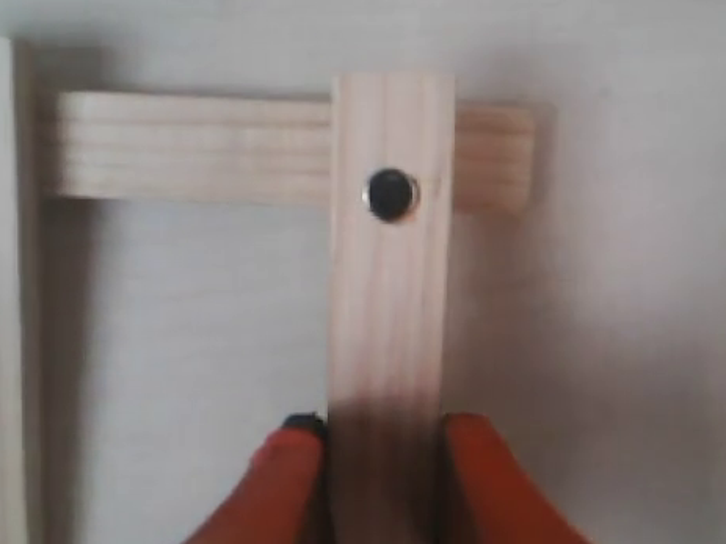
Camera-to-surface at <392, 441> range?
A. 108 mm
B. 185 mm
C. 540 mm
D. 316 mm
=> A.
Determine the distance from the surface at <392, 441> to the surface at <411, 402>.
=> 6 mm
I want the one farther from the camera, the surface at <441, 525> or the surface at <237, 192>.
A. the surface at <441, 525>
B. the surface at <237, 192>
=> B.
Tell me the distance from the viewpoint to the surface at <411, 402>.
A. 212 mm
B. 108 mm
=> B.
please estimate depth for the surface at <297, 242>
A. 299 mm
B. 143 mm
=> B.
